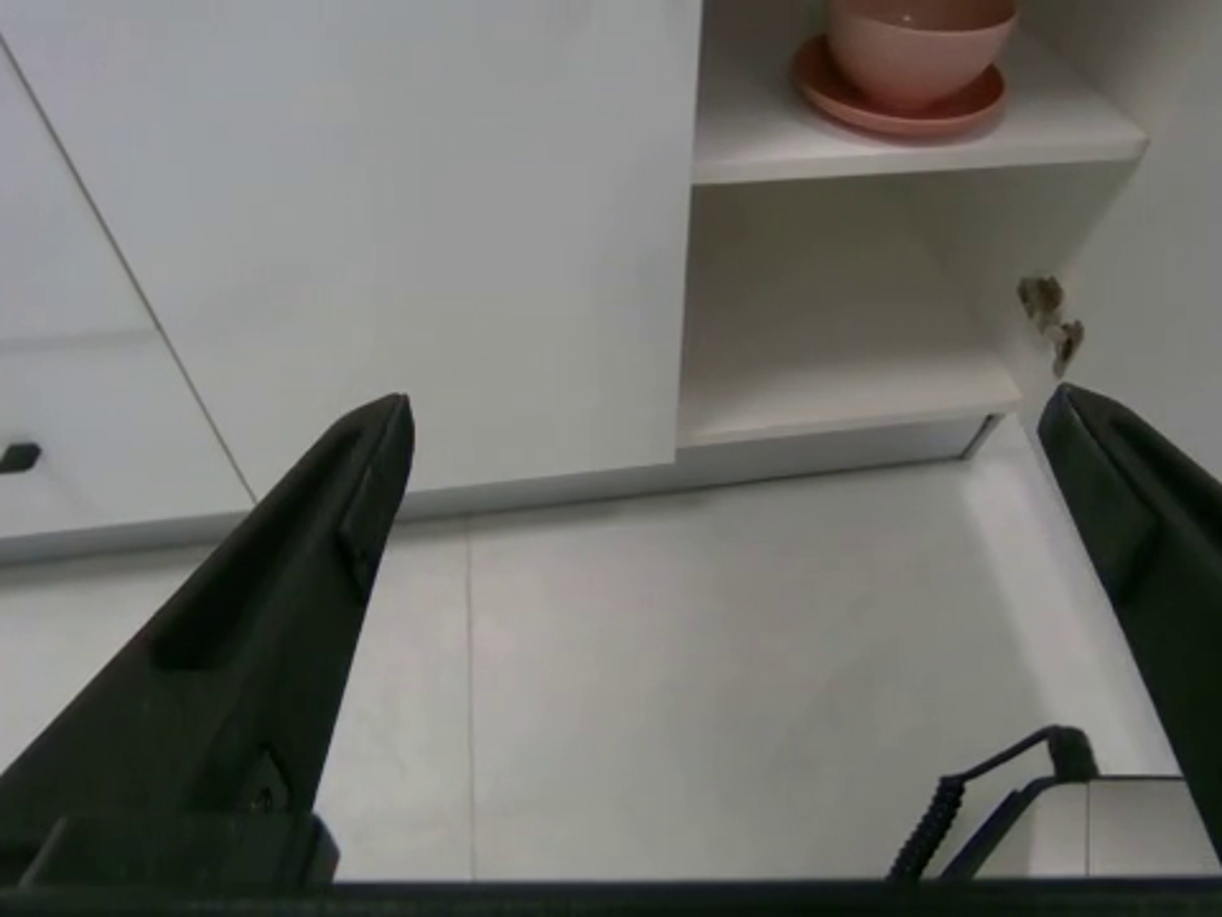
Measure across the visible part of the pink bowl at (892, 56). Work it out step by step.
Real span ≈ 11.9 cm
Endpoints: (833, 56), (994, 56)
Span in pixels = 994 - 833 = 161 px
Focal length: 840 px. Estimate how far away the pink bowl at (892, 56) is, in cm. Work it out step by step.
Distance from the camera = focal length × real span / span in pixels = 840 × 11.9 / 161 = 62.1 cm
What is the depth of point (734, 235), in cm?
102.1
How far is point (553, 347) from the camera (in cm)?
68.7
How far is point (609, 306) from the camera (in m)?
0.67
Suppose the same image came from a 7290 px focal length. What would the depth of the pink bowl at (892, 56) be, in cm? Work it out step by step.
Distance from the camera = focal length × real span / span in pixels = 7290 × 11.9 / 161 = 538.8 cm
